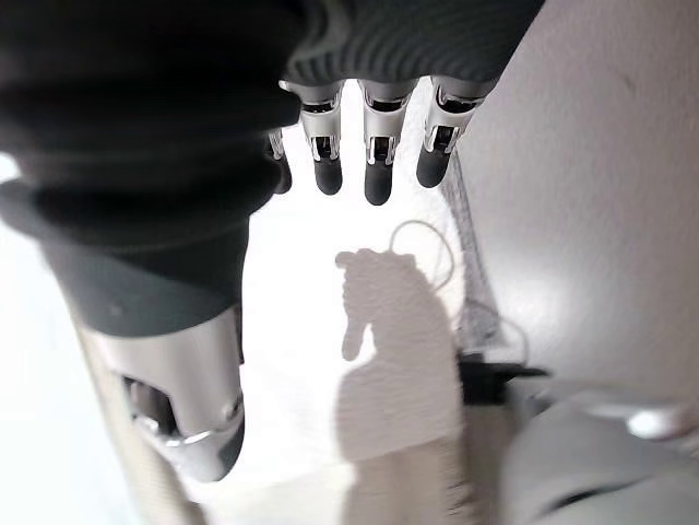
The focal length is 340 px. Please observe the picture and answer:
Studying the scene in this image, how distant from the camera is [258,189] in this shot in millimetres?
64

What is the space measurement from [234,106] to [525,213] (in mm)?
679

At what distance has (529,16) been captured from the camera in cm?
6.6

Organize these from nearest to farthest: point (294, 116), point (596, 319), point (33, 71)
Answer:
point (33, 71), point (294, 116), point (596, 319)

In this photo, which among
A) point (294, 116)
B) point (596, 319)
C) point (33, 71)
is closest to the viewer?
point (33, 71)

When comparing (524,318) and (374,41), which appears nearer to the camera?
(374,41)

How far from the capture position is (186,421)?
2.93 inches

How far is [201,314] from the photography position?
6.6 cm

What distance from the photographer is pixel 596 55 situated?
2.044ft

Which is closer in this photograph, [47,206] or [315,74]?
[47,206]

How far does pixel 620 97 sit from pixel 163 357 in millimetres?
841

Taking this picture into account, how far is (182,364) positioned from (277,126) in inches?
1.91

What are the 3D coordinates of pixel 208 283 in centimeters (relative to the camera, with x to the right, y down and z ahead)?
(-2.3, 0.1, 6.5)

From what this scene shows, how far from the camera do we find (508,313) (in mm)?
611

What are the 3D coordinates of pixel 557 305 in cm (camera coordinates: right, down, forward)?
(38.8, 4.6, 59.8)

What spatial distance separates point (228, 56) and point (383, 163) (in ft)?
0.431

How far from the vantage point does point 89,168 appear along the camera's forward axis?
0.048m

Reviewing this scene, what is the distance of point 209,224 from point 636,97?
33.18 inches

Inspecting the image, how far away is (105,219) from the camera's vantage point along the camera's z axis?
0.051m

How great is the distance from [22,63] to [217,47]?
2.3 centimetres

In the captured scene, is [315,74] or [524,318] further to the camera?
[524,318]

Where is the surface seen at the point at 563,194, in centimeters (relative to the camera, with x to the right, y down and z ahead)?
(40.7, -15.0, 61.3)

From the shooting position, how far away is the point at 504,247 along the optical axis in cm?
62.1
